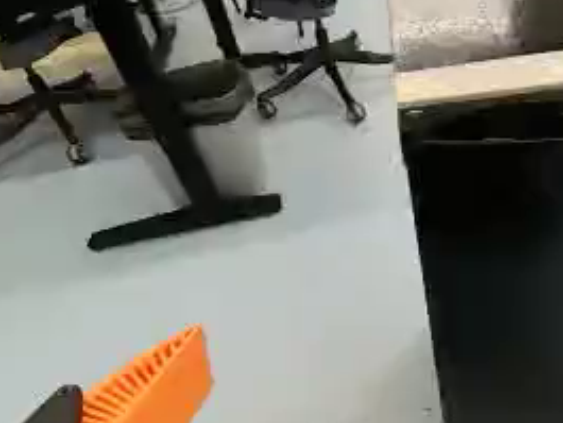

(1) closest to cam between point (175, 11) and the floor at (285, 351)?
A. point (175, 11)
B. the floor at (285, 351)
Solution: B.
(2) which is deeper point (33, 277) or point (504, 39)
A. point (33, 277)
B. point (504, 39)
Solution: A.
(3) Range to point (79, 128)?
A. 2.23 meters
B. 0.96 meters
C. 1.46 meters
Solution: A.
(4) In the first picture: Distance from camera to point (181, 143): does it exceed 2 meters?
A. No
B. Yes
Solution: A.
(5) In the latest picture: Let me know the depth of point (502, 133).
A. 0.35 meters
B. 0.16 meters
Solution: A.
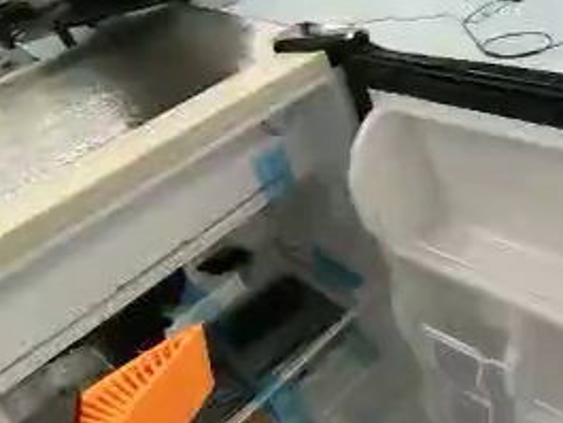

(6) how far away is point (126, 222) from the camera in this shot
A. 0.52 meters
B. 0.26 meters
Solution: A.
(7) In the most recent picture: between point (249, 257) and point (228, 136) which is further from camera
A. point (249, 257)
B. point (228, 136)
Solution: A.
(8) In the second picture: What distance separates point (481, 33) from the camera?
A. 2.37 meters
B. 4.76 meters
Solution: A.
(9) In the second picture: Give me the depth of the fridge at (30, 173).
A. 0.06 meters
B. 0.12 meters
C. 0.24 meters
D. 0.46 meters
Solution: D.
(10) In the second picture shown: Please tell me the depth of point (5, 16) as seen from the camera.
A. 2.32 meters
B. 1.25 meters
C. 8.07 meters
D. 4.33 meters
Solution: D.
